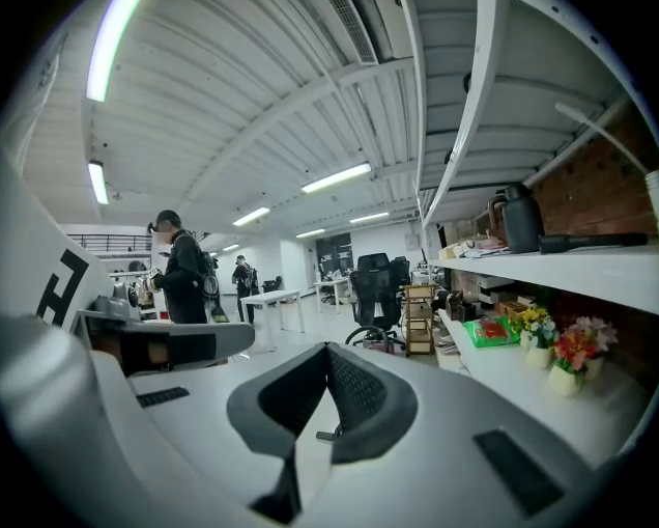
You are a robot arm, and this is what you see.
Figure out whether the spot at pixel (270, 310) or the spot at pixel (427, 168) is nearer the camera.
Looks like the spot at pixel (427, 168).
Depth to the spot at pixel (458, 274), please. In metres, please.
Somewhere near 2.15 meters.
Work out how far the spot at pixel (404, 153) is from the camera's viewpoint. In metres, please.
2.24 meters from the camera.
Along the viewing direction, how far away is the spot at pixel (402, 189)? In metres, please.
It's roughly 3.64 meters from the lens.
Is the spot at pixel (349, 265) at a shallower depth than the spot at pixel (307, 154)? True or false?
False
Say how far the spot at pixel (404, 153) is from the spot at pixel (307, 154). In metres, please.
Roughly 1.66 meters.
